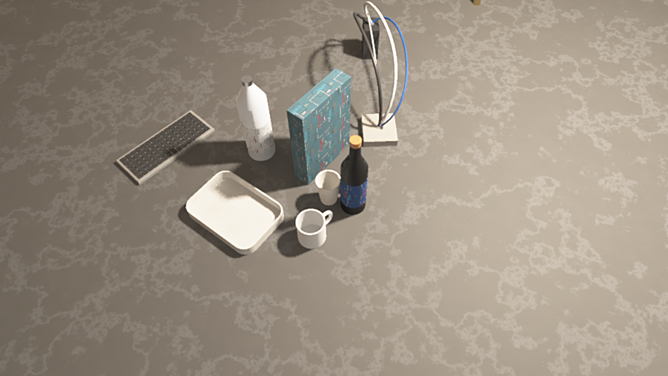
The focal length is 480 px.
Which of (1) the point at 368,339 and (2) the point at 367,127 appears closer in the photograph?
(1) the point at 368,339

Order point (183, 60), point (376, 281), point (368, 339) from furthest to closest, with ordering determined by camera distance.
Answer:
point (183, 60), point (376, 281), point (368, 339)

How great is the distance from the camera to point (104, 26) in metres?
1.945

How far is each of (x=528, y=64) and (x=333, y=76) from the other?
34.33 inches

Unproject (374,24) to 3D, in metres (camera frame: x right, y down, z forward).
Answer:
(0.147, -0.588, 1.723)

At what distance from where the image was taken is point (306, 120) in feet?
4.138

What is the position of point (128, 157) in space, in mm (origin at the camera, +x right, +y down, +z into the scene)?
(-662, -100, 1539)

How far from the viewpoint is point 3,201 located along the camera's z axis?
1.468m

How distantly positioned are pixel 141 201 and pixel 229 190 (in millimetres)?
271

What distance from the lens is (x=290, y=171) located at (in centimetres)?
152.1

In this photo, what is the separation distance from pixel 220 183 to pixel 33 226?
554mm

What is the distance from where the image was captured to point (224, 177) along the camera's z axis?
1.501m

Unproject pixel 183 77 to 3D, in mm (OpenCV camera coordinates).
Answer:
(-556, -407, 1769)

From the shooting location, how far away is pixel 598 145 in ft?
5.136

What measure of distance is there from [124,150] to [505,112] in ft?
4.248

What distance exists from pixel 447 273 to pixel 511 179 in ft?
1.302

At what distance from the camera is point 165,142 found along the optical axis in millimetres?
1571

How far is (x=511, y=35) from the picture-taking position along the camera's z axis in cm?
188.5

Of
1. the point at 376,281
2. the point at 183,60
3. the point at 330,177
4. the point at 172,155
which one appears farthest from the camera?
the point at 183,60

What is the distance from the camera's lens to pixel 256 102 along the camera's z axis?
134.8 cm

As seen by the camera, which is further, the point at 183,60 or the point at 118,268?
the point at 183,60

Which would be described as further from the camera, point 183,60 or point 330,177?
point 183,60

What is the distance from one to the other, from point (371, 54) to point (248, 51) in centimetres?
59.7
